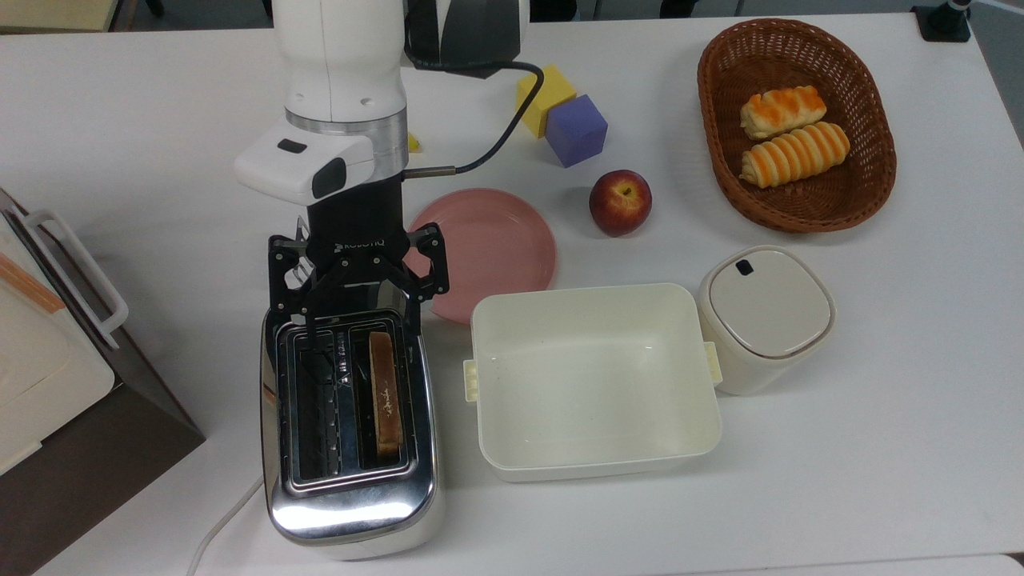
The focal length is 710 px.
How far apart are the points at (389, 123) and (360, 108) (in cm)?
2.5
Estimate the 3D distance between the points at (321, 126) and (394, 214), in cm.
9.6
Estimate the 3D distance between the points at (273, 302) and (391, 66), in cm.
22.3
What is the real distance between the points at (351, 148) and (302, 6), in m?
0.10
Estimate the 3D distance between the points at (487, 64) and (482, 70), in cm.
1.2
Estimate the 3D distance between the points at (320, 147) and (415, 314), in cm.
19.7
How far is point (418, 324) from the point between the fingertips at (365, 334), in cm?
5.0
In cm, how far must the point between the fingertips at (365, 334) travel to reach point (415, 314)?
5.1
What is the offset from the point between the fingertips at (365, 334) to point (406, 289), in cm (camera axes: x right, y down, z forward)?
4.2, -4.1, -3.5
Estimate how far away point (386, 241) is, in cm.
58.6
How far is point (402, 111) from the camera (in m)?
0.52
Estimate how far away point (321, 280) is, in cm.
58.3
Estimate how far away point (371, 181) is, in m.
0.54
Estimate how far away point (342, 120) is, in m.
0.49
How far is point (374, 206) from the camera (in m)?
0.54
